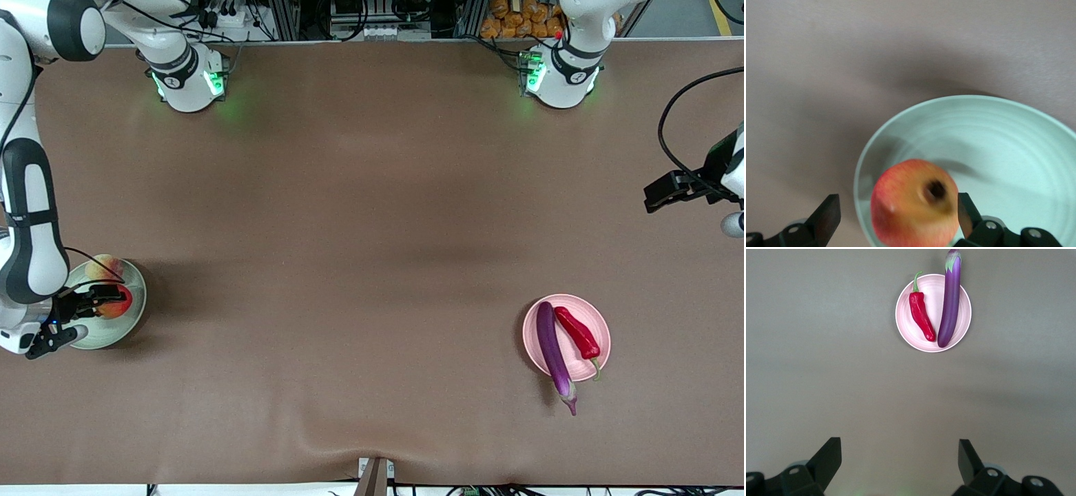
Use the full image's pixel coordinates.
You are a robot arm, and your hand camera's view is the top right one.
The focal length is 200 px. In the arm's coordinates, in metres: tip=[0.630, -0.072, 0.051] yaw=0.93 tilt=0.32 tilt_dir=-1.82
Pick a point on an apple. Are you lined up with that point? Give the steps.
Apple: at (915, 203)
Spot straight below the gripper: (899, 196)
Offset right in the picture ≈ 0.016 m
Offset up in the picture ≈ 0.002 m
Picture right, in the arm's axes = (cos(yaw), sin(yaw)) = (cos(0.93), sin(0.93)) = (0.598, 0.802)
Picture up, in the arm's axes = (-sin(yaw), cos(yaw)) = (-0.802, 0.598)
Move = offset right * picture right + offset up * picture up = 0.016 * (0.598, 0.802) + 0.002 * (-0.802, 0.598) = (0.008, 0.014) m
Goal = tip + move = (0.630, -0.072) + (0.008, 0.014) = (0.638, -0.058) m
Length of the move = sqrt(0.008^2 + 0.014^2) = 0.016 m
Lined up (within 0.02 m)? 0.016 < 0.02, so yes
